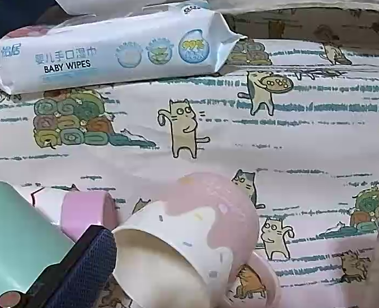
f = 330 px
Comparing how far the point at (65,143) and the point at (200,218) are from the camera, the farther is the point at (65,143).
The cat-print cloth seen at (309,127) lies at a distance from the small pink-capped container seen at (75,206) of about 8 in.
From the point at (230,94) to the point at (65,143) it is 6 in.
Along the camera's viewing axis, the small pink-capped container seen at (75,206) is 10 in out.
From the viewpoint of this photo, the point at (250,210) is 9 in away.
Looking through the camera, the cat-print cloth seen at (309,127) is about 11 in away.
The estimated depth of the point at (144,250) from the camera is 9 in.
